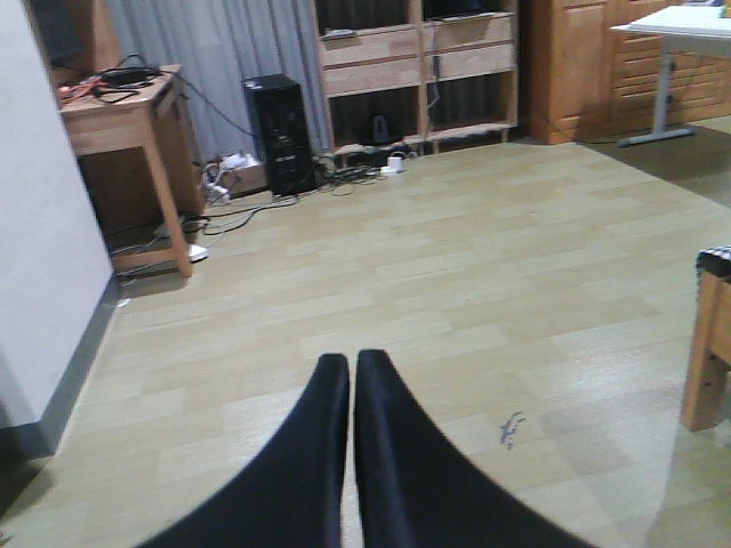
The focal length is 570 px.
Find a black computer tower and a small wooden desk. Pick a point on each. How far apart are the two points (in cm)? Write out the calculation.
Black computer tower: at (281, 133), depth ~ 299.7 cm
Small wooden desk: at (125, 103), depth ~ 204.6 cm
Difference in the image plane ~ 44.9 cm
Depth difference = 299.7 - 204.6 = 95.1 cm
Total distance = sqrt(difference in the image plane**2 + depth difference**2) = sqrt(44.9**2 + 95.1**2) = 105.2 cm
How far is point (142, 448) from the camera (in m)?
1.458
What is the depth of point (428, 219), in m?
2.613
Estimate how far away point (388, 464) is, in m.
0.077
